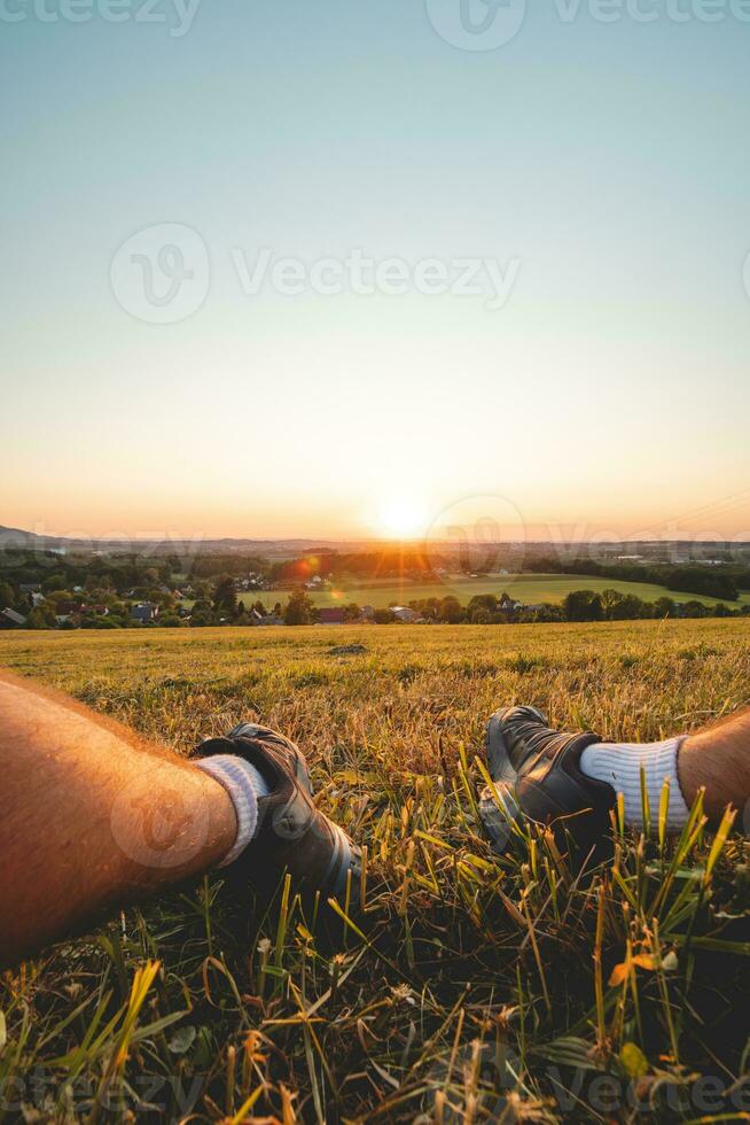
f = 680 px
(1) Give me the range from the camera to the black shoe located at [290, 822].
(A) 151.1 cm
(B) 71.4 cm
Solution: (B) 71.4 cm
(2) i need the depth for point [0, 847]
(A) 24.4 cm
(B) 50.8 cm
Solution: (B) 50.8 cm
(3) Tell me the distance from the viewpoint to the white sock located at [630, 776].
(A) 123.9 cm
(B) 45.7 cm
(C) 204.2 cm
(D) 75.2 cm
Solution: (D) 75.2 cm
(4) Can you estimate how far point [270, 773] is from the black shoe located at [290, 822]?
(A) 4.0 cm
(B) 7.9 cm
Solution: (B) 7.9 cm
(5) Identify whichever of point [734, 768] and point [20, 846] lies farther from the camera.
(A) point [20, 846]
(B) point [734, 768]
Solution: (B) point [734, 768]
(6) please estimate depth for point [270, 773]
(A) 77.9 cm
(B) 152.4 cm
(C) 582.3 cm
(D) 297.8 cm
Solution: (A) 77.9 cm
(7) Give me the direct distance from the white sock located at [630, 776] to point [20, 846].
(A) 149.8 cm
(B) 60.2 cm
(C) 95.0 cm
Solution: (B) 60.2 cm
